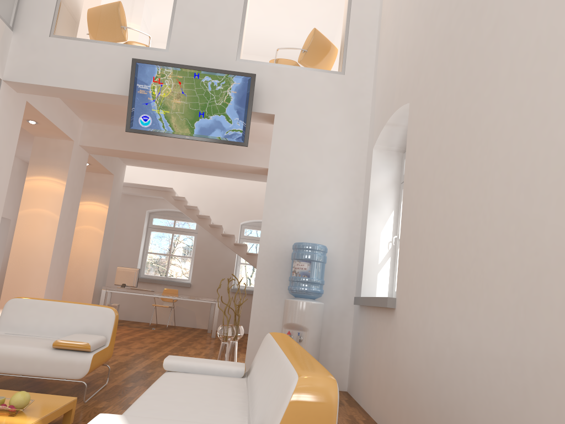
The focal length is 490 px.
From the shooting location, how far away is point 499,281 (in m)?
2.21

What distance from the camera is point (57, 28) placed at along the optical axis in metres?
5.78

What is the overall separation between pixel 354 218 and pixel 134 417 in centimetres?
410

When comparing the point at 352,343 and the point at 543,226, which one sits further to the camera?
the point at 352,343

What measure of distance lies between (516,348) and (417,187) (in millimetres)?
1759

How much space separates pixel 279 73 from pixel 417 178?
2784mm

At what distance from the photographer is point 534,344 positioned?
1.88 metres

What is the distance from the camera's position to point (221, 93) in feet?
18.1

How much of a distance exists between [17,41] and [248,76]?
2.75 meters

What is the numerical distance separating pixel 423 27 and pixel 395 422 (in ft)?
9.94

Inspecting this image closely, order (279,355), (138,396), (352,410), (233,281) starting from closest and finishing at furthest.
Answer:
(279,355), (138,396), (352,410), (233,281)

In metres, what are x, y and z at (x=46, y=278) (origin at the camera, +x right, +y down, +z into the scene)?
(-3.60, 1.01, 7.45)

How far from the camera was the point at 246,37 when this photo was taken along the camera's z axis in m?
5.89

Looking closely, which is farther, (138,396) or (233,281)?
(233,281)

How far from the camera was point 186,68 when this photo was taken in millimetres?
5469

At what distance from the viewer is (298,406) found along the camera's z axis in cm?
155

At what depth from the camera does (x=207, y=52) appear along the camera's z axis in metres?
5.80

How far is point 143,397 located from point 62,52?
4742 millimetres

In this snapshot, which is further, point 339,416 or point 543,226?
point 339,416

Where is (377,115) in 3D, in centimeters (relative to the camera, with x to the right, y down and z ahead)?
(104, -106, 536)

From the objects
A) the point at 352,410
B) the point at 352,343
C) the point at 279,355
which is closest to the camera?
the point at 279,355

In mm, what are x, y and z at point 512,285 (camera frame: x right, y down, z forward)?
(984, 312, 2089)

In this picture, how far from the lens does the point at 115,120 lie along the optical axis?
7817mm
